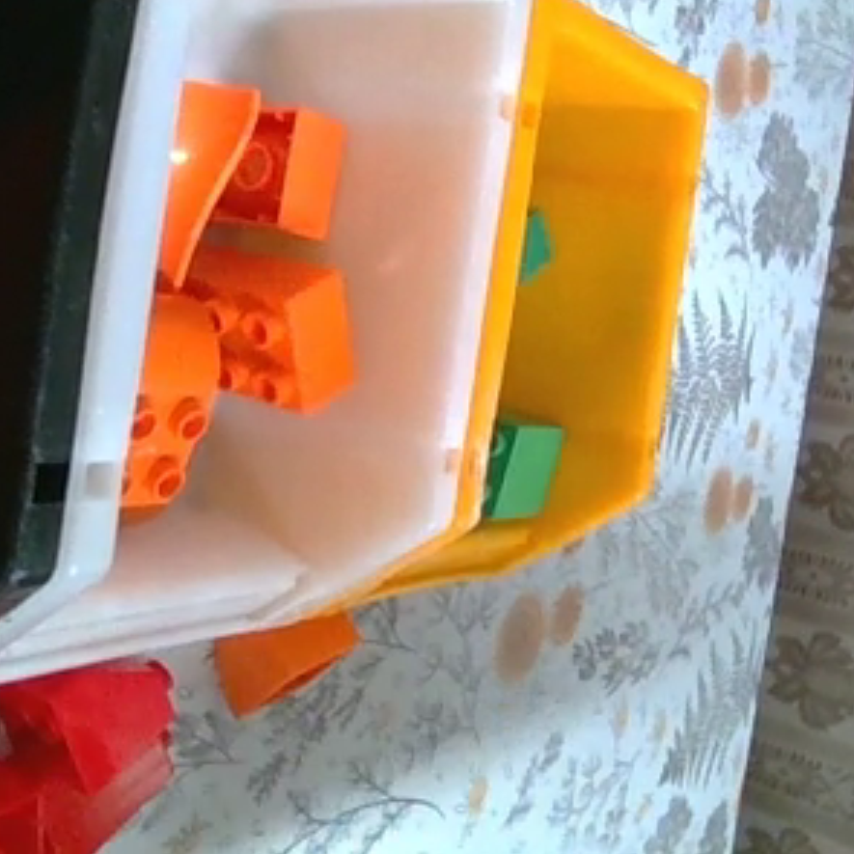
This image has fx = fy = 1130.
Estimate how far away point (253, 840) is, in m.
0.363
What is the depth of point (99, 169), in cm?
18.7
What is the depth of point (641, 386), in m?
0.372
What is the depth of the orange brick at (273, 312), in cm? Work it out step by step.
Actual size ≈ 3.6 cm
Edges: (257, 396), (285, 257)
Size in the image = √((285 - 257)² + (396 - 257)²) = 142 px
Depth = focal length × actual size / size in the image = 1130 × 3.6 / 142 = 28.6 cm
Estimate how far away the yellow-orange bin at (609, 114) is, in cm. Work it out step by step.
Actual size ≈ 18.0 cm
Edges: (500, 572), (646, 50)
Size in the image = √((646 - 500)² + (572 - 50)²) = 542 px
Depth = focal length × actual size / size in the image = 1130 × 18.0 / 542 = 37.5 cm
